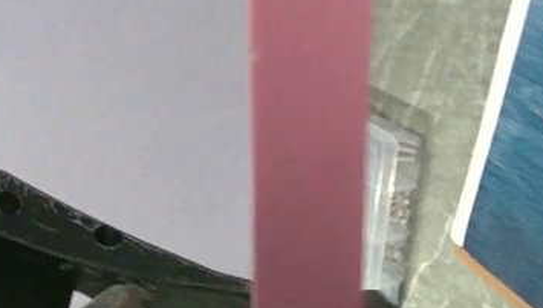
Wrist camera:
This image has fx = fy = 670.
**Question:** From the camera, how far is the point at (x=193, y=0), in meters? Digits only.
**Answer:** 0.642

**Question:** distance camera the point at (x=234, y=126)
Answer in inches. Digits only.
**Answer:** 27.4

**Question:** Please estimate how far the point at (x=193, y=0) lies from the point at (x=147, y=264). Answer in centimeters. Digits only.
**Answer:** 46.5

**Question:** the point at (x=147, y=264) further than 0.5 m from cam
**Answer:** no

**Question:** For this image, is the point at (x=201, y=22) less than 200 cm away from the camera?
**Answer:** yes

